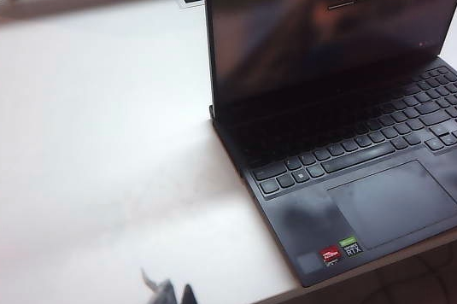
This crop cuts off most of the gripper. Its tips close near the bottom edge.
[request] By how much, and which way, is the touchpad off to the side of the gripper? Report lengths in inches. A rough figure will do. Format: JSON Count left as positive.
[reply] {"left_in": -8}
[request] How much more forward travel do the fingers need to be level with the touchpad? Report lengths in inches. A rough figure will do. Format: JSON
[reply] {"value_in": 11}
